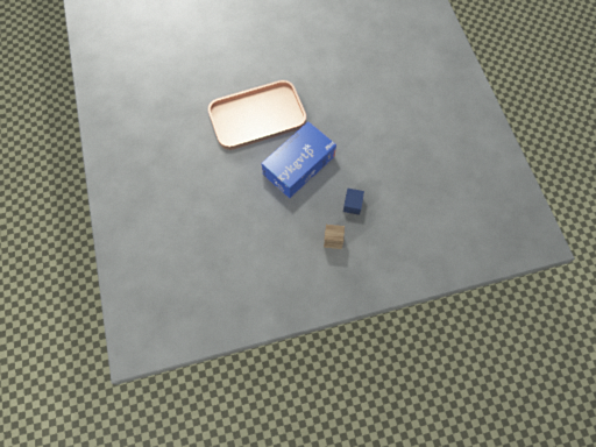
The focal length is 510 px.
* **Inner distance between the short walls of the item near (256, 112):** 16 cm
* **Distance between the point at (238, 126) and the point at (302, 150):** 15 cm
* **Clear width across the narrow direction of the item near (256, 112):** 10 cm
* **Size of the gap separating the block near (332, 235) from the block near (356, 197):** 4 cm
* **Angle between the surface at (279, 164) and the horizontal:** 0 deg
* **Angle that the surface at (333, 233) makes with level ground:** 1 deg
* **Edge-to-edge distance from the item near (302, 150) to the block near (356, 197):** 7 cm
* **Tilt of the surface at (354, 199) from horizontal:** 0 deg
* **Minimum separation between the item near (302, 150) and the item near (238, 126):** 2 cm
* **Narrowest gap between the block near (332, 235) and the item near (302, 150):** 9 cm
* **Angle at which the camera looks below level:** 68 deg
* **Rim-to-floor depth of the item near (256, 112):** 1 cm
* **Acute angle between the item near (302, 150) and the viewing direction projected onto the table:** 43 deg
